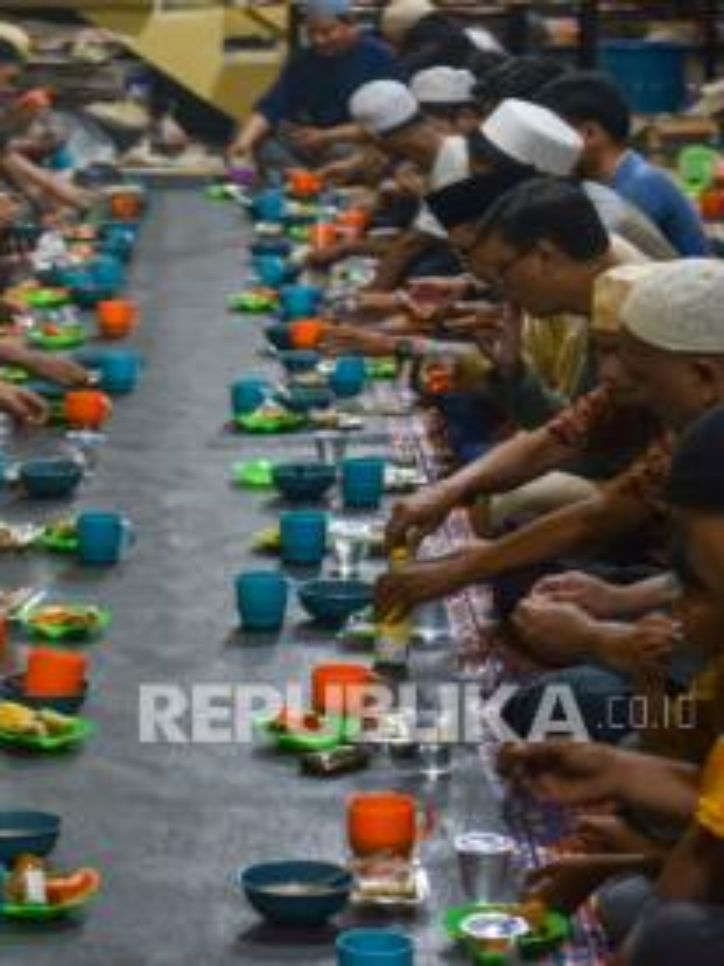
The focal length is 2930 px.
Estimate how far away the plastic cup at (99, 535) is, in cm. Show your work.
Opposite edges: (75, 537), (130, 537)
Physical span ≈ 12.2 cm
Apparent span = 130 − 75 = 55 px
Depth = focal length × physical span / apparent span = 2930 × 12.2 / 55 = 649.9 cm
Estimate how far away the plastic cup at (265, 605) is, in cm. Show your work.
Opposite edges: (262, 569), (262, 633)
Physical span ≈ 12.9 cm
Apparent span = 633 − 569 = 64 px
Depth = focal length × physical span / apparent span = 2930 × 12.9 / 64 = 590.6 cm
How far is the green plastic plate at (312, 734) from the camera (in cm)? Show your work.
Opposite edges: (266, 735), (359, 731)
Physical span ≈ 16.4 cm
Apparent span = √((359 − 266)² + (735 − 731)²) = 93 px
Depth = focal length × physical span / apparent span = 2930 × 16.4 / 93 = 516.7 cm
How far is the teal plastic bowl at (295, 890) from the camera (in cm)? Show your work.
Opposite edges: (240, 887), (352, 887)
Physical span ≈ 16.4 cm
Apparent span = 352 − 240 = 112 px
Depth = focal length × physical span / apparent span = 2930 × 16.4 / 112 = 429.0 cm
